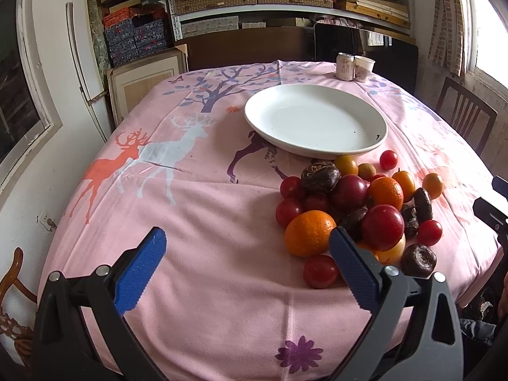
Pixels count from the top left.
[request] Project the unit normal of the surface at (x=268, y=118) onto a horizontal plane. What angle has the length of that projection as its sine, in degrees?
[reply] 15
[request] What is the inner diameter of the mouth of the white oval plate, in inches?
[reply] 10
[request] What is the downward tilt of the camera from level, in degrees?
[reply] 48
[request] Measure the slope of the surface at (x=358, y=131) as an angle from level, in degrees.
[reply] 6
